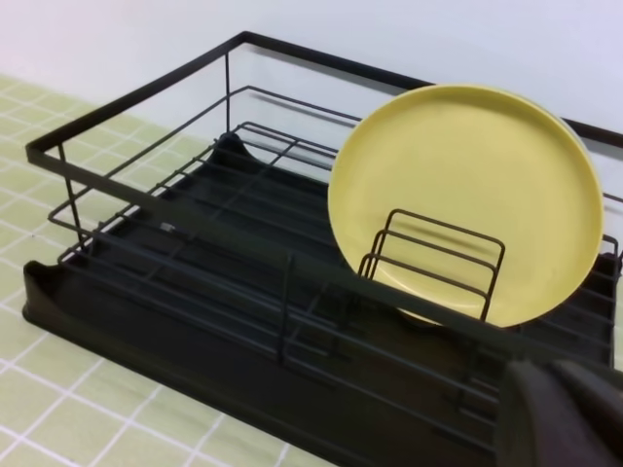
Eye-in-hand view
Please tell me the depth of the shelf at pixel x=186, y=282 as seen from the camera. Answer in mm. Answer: 473 millimeters
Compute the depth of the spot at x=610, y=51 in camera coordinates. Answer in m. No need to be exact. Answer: 0.49 meters
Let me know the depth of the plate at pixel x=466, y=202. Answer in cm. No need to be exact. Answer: 43 centimeters
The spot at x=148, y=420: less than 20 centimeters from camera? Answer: no
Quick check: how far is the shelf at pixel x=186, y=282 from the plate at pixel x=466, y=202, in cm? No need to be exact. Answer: 22 centimeters
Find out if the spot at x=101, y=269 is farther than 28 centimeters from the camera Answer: yes
